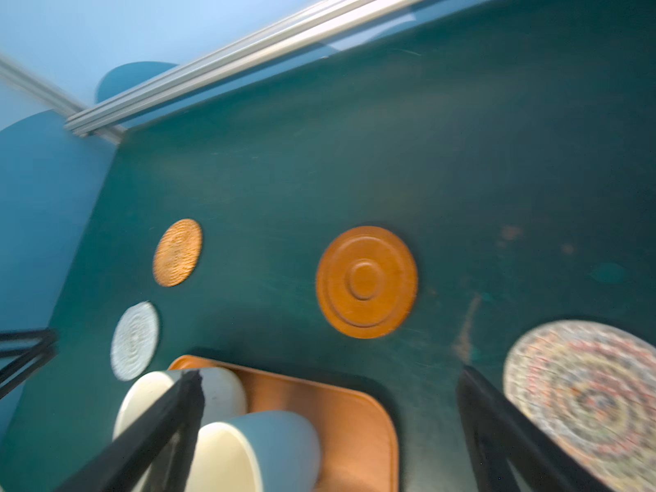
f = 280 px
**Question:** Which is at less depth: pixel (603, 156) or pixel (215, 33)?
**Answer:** pixel (603, 156)

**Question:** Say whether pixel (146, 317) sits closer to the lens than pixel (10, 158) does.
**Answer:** Yes

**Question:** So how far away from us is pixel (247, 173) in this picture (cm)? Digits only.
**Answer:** 43.3

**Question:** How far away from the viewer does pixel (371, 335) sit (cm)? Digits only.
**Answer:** 27.6

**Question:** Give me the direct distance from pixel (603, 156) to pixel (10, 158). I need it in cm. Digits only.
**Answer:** 93.1

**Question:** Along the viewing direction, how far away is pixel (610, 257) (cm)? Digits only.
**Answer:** 22.0

